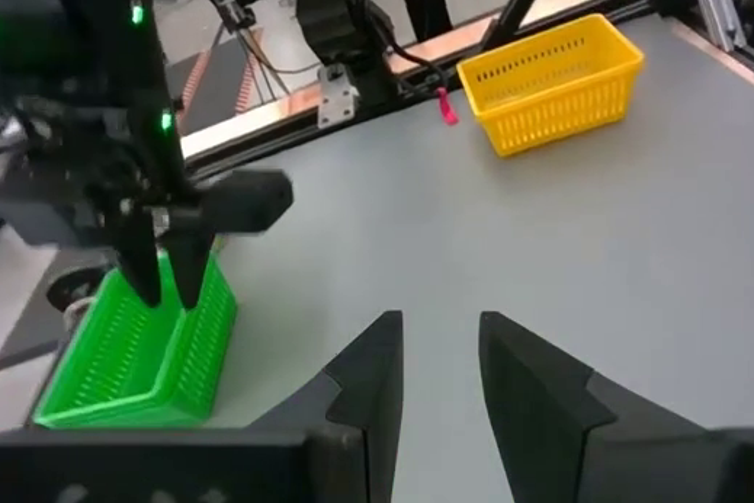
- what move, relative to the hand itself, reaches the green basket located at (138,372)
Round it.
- Left 10 in, down 8 in, forward 11 in.
